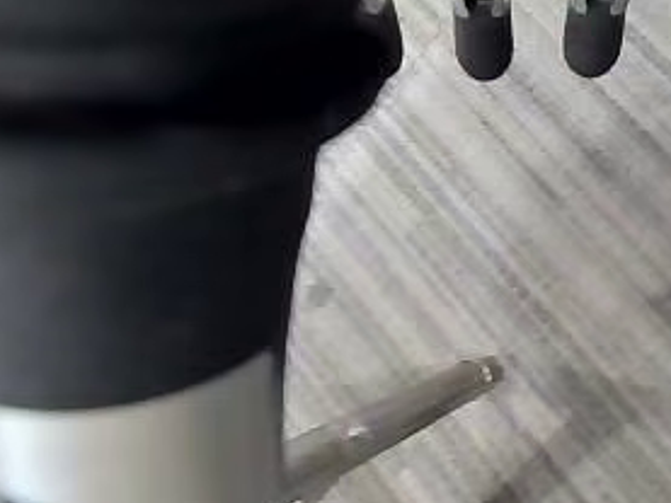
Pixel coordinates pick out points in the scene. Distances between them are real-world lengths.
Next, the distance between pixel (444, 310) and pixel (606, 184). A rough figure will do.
19 centimeters
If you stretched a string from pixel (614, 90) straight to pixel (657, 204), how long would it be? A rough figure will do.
10 centimeters
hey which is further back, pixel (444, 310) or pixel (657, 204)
Pixel (444, 310)
